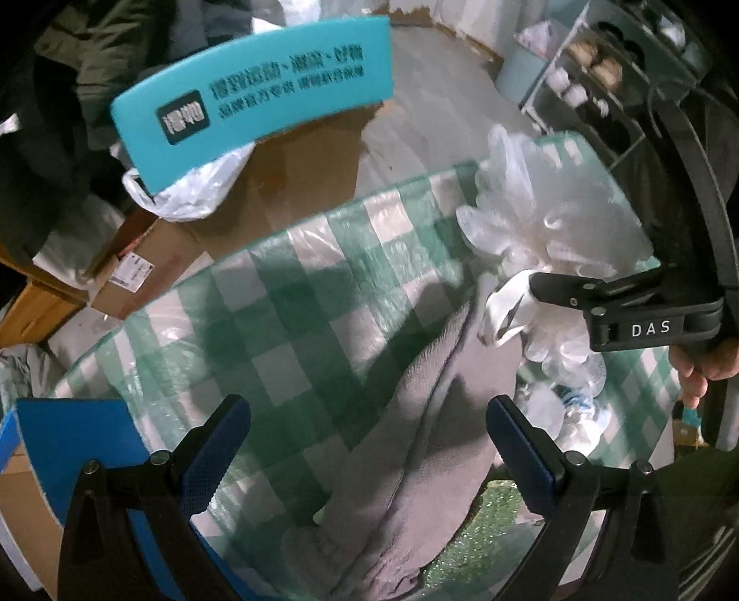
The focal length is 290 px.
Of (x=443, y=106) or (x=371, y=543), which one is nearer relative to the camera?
(x=371, y=543)

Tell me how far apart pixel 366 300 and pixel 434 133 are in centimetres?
76.0

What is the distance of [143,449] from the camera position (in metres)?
0.142

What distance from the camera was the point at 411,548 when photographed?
0.341 ft

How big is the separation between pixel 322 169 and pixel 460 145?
1.694 feet

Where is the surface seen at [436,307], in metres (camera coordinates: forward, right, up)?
(0.211, 0.050, -0.005)

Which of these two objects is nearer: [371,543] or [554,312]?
[371,543]

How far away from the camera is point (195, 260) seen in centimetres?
55.2

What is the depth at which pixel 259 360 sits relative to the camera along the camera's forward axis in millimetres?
176

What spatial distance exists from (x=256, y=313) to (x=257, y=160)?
0.250m

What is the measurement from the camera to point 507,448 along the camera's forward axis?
8.2 centimetres

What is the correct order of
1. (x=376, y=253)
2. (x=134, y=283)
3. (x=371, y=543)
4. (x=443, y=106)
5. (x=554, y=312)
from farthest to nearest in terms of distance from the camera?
1. (x=443, y=106)
2. (x=134, y=283)
3. (x=376, y=253)
4. (x=554, y=312)
5. (x=371, y=543)

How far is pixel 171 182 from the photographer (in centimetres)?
25.4

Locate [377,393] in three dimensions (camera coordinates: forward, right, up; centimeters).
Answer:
(18.9, 0.6, -6.3)

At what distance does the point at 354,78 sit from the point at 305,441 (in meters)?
0.391

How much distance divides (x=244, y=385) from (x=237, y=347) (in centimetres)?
2.6

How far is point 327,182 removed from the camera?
0.502 metres

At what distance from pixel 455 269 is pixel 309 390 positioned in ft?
0.464

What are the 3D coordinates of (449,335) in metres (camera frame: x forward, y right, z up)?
(0.140, 0.040, -0.017)

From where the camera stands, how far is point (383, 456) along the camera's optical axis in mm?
121

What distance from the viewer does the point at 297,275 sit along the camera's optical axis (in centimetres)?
19.0

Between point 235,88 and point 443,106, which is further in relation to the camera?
point 443,106

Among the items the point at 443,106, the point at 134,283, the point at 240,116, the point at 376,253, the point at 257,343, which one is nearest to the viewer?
the point at 257,343
